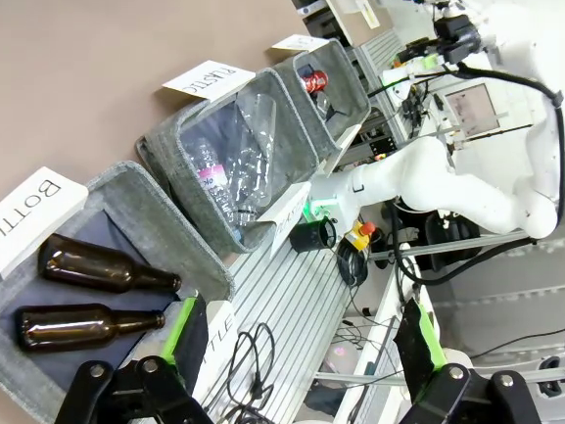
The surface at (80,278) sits 35.5 cm from the camera.
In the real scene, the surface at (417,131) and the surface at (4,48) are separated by 204.2 cm, point to point.
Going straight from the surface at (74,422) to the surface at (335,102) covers 97.5 cm.
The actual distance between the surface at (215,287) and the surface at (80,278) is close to 17.7 cm.
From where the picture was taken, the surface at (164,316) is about 44.2 cm away.
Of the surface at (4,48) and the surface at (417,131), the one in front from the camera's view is the surface at (4,48).
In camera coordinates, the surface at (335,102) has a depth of 95.2 cm.
